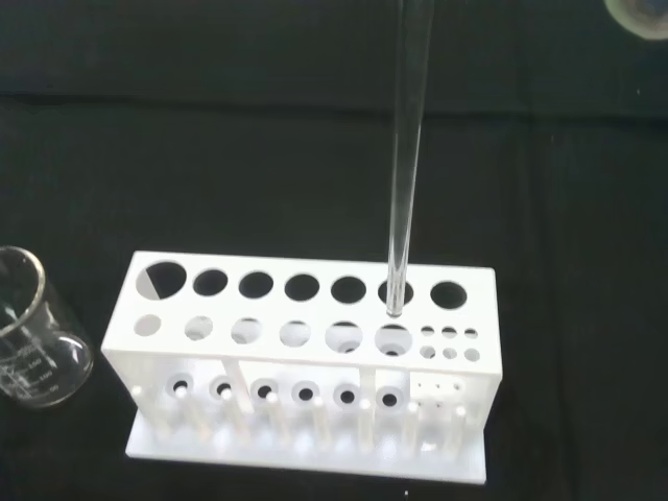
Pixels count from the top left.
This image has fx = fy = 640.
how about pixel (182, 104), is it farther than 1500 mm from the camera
No.
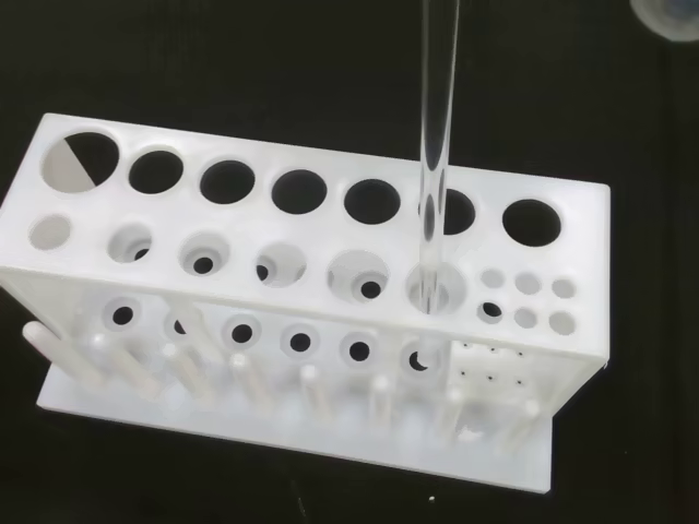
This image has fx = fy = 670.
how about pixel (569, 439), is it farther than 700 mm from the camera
No.
